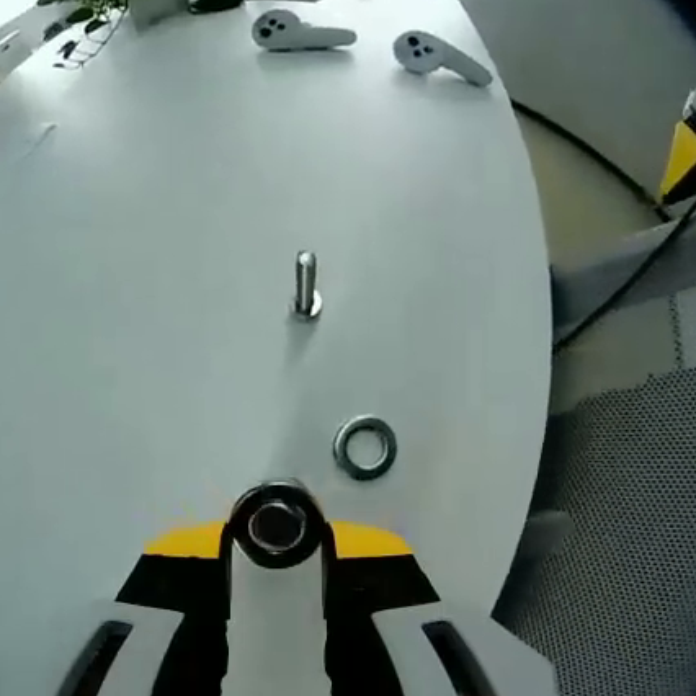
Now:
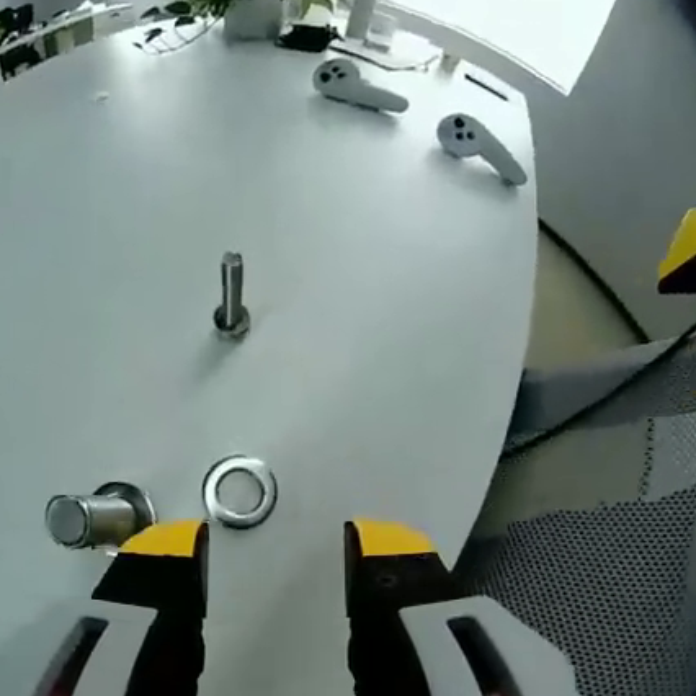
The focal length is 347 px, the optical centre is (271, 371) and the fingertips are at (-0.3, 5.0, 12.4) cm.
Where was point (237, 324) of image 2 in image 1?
[312, 306]
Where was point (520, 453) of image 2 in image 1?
[567, 344]
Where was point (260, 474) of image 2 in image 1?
[376, 427]
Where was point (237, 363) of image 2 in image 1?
[322, 339]
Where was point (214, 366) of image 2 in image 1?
[303, 347]
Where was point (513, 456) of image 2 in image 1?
[562, 348]
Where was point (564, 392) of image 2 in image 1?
[591, 283]
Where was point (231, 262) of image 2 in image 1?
[306, 261]
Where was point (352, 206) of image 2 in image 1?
[351, 154]
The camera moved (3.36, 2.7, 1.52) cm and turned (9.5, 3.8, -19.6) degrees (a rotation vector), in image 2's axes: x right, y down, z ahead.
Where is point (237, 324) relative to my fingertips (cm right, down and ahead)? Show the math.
Same point in image 1: (312, 306)
Lens distortion: small
Corrected for the turn = (312, 306) rotated by (-9.5, -3.8, 19.6) degrees = (298, 377)
Shift in x = 298 - 237 = 61 px
Pixels from centre = 298 - 271 = 27 px
Depth = (focal length · move right - pixels from centre · move ahead) / shift = (347 · 3.36 - 27 · 1.52) / 61 = (1165.92 - 41.04) / 61 = 1124.88 / 61 = 18.4 cm
Right of the camera = (x - centre x) · depth / focal length = (237 - 271) · 18.4 / 347 = -1.8 cm
Down from the camera = (y - centre y) · depth / focal length = (324 - 371) · 18.4 / 347 = -2.5 cm
From the fingertips = (right, down, depth) - fingertips = (-1.8, -2.5, 18.4) - (-0.3, 5.0, 12.4) = (-1.5, -7.5, 6.0) cm
Would closing now pinch that exact spot? no
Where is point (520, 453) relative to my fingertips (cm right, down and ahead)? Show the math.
Same point in image 1: (567, 344)
Lens distortion: too large to triangulate
Estimated depth ≈ 18.7 cm
Right of the camera ≈ 17.0 cm
Down from the camera ≈ 5.6 cm
From the fingertips = (right, down, depth) - fingertips = (17.0, 5.6, 18.7) - (-0.3, 5.0, 12.4) = (17.3, 0.6, 6.3) cm
Would closing now pinch that exact spot? no
